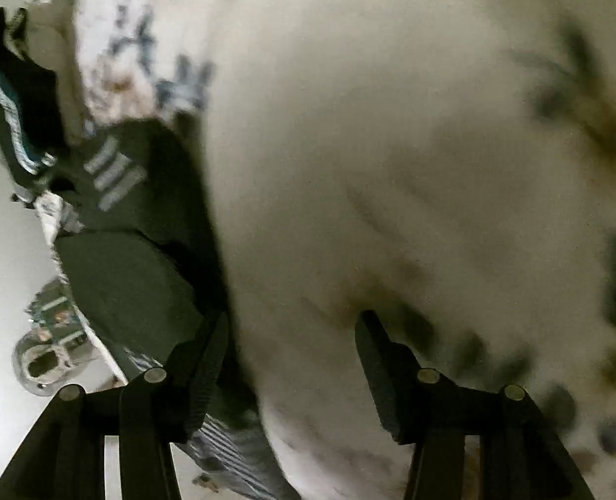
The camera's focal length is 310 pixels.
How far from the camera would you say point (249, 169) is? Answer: 13.6 cm.
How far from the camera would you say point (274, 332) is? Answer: 16.9 cm.
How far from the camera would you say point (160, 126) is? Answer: 15.7 cm.
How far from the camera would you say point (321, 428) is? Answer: 18.3 cm.
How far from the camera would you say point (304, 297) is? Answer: 14.5 cm.
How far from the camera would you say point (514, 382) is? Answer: 9.2 cm.
